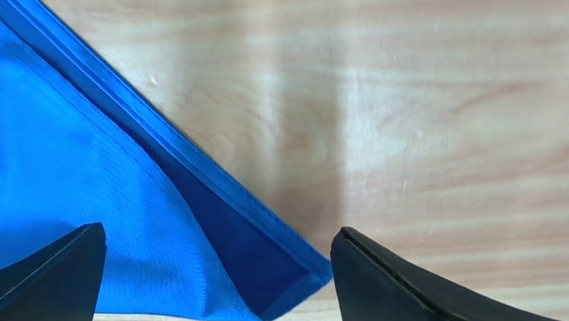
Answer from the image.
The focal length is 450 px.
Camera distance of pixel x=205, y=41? Looks like 6.6 in.
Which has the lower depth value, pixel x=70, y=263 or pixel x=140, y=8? Going with pixel x=70, y=263.
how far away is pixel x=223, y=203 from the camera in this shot Depth: 7.1 in.
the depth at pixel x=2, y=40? Maybe 6.3 in.
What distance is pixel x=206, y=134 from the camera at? That's 6.9 in.
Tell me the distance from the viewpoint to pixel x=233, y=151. About 7.0 in from the camera.
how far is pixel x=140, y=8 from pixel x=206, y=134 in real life My estimate is 2.0 in.
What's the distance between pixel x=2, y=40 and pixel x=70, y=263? Roughly 4.0 in.
